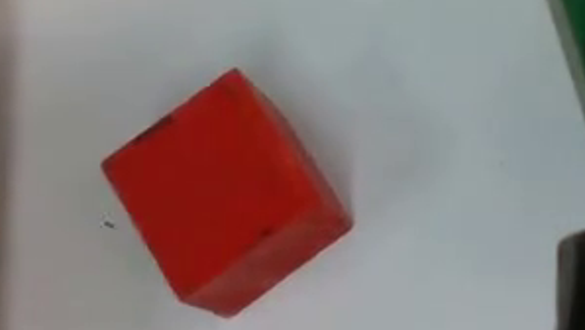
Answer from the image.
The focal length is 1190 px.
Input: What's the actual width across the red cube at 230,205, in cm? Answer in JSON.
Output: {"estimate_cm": 5.1}
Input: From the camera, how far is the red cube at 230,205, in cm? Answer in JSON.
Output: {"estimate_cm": 34.5}
